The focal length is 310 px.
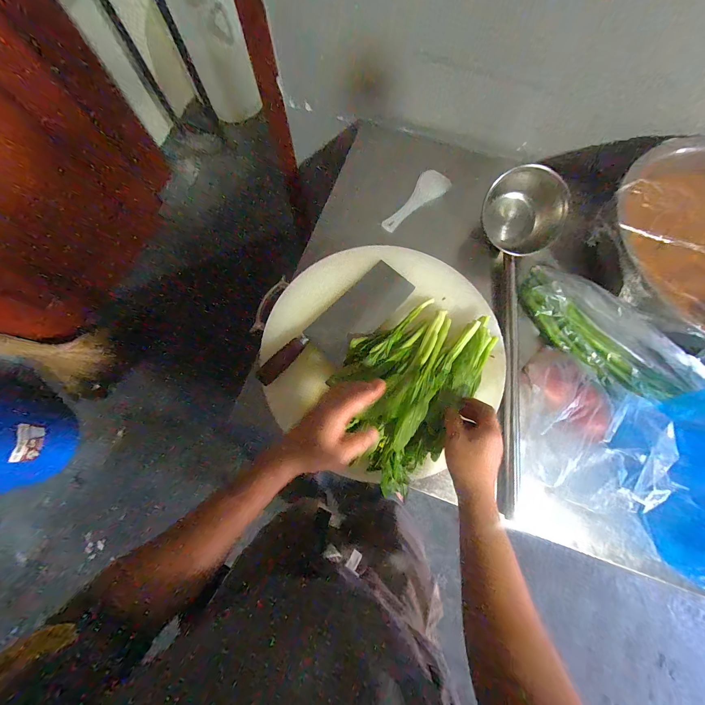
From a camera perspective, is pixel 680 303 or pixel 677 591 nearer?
pixel 680 303

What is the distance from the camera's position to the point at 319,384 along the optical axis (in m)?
0.529

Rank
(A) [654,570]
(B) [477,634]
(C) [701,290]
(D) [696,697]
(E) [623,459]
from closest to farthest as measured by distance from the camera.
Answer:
(B) [477,634]
(E) [623,459]
(A) [654,570]
(C) [701,290]
(D) [696,697]

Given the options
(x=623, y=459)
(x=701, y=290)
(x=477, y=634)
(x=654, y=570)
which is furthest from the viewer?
(x=701, y=290)

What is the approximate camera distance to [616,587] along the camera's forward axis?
1.212m

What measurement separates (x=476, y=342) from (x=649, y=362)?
309 millimetres

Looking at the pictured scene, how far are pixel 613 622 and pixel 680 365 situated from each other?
131.9 centimetres

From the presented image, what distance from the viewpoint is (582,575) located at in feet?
4.055

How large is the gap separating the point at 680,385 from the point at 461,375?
1.209ft

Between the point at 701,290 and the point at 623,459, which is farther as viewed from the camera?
the point at 701,290

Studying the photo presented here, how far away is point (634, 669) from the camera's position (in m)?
1.130

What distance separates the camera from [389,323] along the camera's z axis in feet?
1.782

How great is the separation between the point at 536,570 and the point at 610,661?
320 mm

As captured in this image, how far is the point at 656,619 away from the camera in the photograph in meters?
1.168

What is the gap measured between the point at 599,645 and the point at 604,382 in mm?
1323

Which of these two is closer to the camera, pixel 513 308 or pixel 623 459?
pixel 623 459

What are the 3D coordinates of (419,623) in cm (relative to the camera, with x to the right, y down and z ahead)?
(9.7, 39.0, 44.2)

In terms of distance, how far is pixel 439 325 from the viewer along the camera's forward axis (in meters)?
0.508

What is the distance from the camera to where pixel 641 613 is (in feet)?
3.878

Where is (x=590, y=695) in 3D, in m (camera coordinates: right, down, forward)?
(0.890, 1.281, 1.148)

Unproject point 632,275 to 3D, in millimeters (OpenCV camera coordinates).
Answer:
(463, -127, 509)

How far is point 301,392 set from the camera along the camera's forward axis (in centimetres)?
52.2

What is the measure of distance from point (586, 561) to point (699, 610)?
0.382 meters
